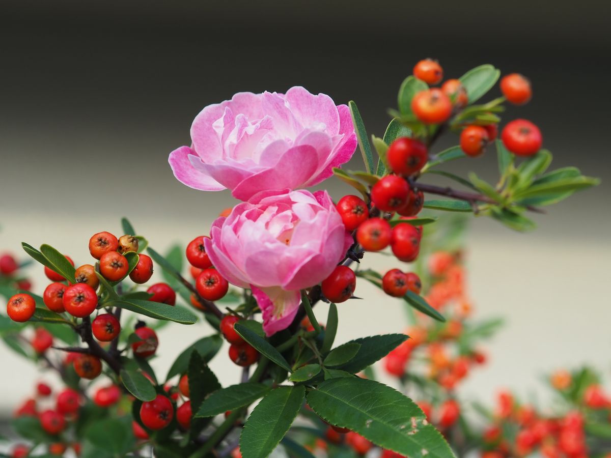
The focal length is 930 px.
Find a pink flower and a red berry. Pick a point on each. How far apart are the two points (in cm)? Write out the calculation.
Pink flower: at (266, 143), depth ≈ 19.9 cm
Red berry: at (522, 137), depth ≈ 18.0 cm
Gap in the image plane ≈ 5.0 cm
Depth gap = 19.9 − 18.0 = 1.9 cm
Distance = √(gap in the image plane² + depth gap²) = √(5.0² + 1.9²) = 5.3 cm
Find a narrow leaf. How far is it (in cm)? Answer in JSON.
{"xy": [261, 345], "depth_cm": 20.4}
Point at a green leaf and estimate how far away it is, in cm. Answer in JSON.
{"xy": [156, 309], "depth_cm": 20.5}
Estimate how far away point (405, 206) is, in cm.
18.8
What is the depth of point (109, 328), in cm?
21.5
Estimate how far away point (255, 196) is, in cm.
19.8
